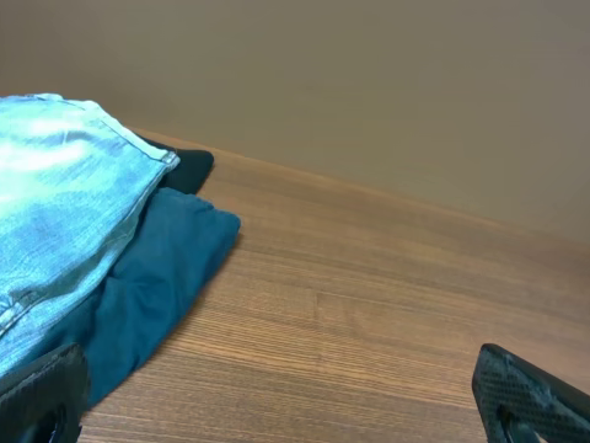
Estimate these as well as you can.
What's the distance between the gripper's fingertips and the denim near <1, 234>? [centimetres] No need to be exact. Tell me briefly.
27cm in a straight line.
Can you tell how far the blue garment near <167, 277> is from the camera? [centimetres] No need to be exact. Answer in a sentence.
It's 32cm away.
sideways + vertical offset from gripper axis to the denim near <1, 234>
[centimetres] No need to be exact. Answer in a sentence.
You'd move 20cm to the left and 6cm down.
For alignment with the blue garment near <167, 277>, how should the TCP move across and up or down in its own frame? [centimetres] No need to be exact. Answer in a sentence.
Go 9cm to the left and 11cm down.
